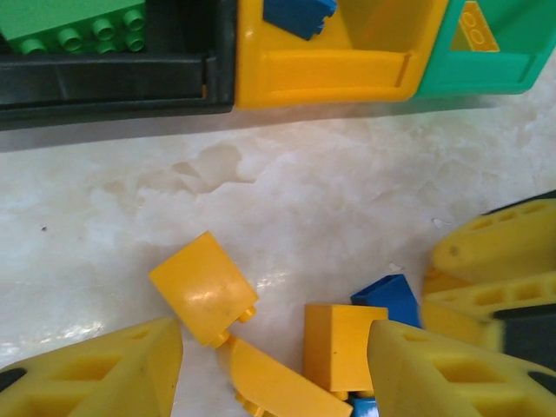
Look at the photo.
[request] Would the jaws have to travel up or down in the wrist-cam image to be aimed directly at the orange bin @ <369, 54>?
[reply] up
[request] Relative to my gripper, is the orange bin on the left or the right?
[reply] right
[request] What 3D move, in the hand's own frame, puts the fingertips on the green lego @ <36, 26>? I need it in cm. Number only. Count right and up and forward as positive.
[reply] [-10.4, 8.0, 9.6]
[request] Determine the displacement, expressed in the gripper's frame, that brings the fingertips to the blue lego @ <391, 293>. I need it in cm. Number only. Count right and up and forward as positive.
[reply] [6.6, -5.5, 8.5]
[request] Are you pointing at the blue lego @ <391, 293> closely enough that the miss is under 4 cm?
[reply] no
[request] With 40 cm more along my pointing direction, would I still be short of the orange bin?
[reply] no
